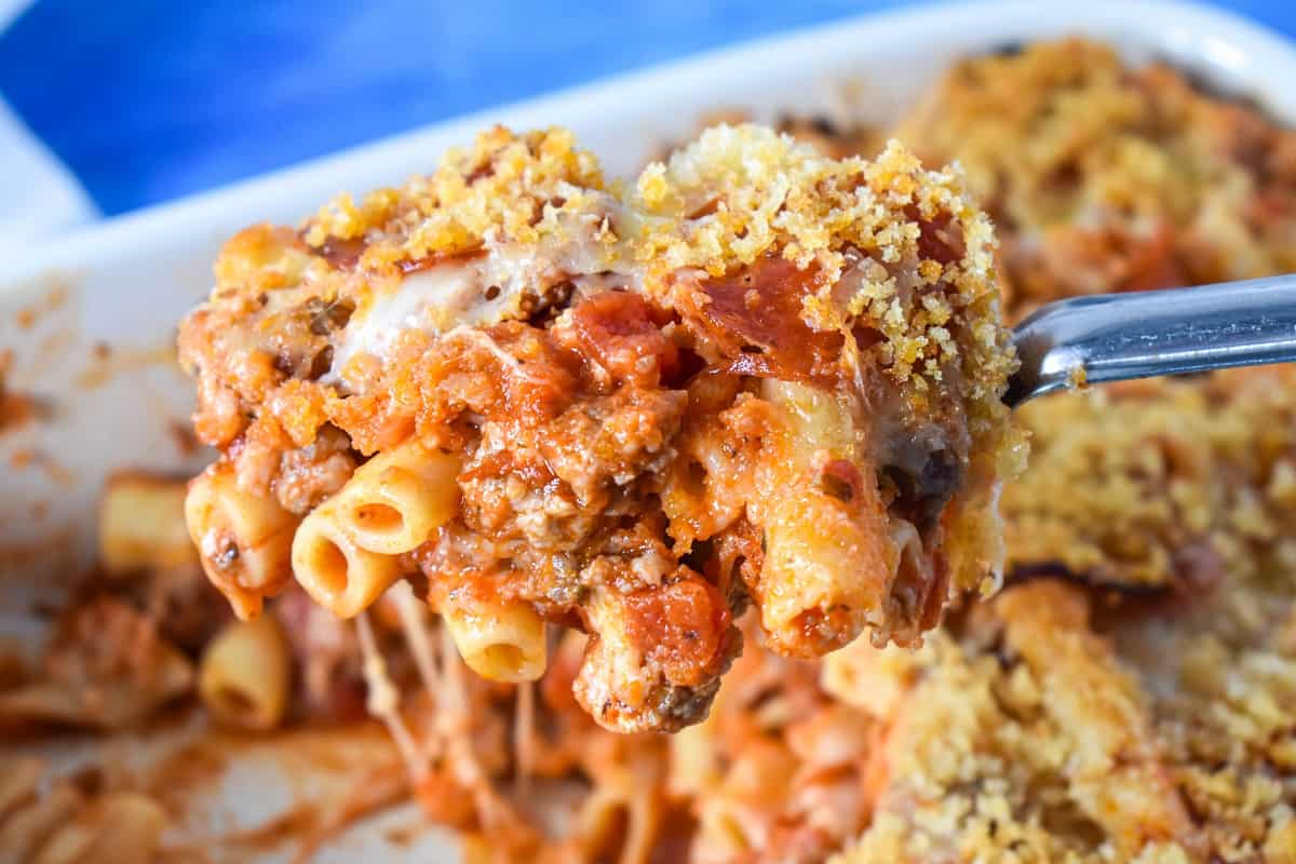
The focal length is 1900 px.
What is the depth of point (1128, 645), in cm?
27.8
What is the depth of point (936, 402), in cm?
21.3
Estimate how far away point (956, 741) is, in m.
0.26
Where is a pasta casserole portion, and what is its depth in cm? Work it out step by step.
Location: (615, 409)
Opposite edges: (200, 416), (997, 396)
Apparent size = √((997 - 200)² + (416 - 396)²) = 797 px
True size ≈ 9.0 cm
Distance = focal length · true size / apparent size = 1900 · 9.0 / 797 = 21.5 cm
